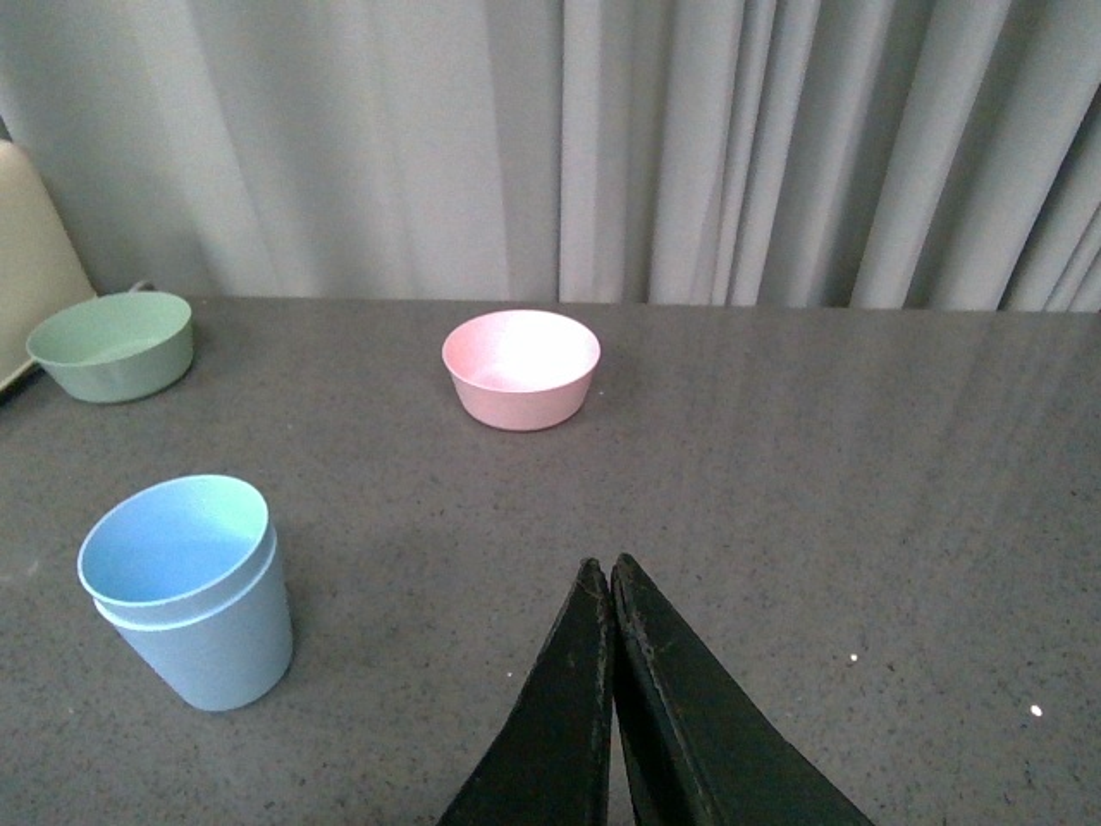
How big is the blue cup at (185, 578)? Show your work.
Actual span ~ 11.2 cm
Endpoints: (154, 485), (228, 707)
Span in the image = sqrt((228 - 154)**2 + (707 - 485)**2) = 234 px
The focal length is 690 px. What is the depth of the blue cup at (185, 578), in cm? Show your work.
Depth = focal length * actual span / span in the image = 690 * 11.2 / 234 = 33.0 cm
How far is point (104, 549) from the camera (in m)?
0.30
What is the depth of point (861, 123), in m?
0.59
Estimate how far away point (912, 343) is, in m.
0.65
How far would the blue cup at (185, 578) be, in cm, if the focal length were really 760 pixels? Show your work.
Depth = focal length * actual span / span in the image = 760 * 11.2 / 234 = 36.4 cm
